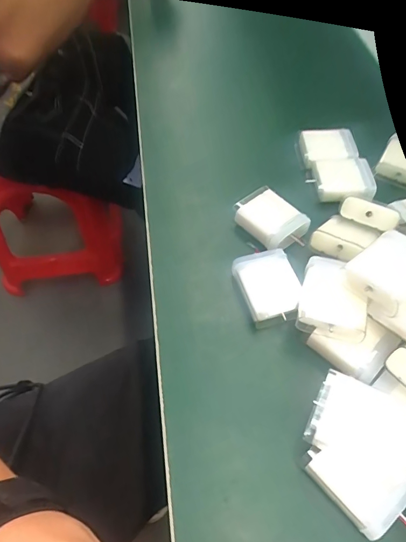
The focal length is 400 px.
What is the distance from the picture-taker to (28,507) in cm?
21.1

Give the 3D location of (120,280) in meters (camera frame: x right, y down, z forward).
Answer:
(-0.235, 0.028, 1.145)

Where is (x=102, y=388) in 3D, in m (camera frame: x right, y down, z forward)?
(-0.105, 0.123, 0.421)

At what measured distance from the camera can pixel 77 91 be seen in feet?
1.932

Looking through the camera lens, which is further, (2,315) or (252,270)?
(2,315)

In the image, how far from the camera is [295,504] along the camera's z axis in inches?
8.89

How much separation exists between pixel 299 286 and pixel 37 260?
928 millimetres

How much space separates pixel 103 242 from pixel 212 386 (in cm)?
84.6

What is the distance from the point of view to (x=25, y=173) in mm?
815

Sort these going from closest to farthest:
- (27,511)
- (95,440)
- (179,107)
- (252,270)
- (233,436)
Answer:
1. (27,511)
2. (233,436)
3. (252,270)
4. (95,440)
5. (179,107)

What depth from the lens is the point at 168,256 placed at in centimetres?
32.1

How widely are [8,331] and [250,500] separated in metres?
1.196

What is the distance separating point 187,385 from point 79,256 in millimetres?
889

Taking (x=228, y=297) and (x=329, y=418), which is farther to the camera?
(x=228, y=297)

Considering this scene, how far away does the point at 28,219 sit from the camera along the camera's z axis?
144.6 cm

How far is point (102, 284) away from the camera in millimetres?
1147

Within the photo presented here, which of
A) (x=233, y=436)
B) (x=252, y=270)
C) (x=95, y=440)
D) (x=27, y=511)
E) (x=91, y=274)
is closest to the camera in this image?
(x=27, y=511)

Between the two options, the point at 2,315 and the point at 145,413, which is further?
the point at 2,315

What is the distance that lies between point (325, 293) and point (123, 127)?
0.488 meters

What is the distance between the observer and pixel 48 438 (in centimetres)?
38.5

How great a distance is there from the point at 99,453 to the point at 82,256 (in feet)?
2.506

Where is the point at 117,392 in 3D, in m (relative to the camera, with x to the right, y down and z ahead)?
(-0.089, 0.126, 0.417)

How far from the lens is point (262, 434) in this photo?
0.814 ft
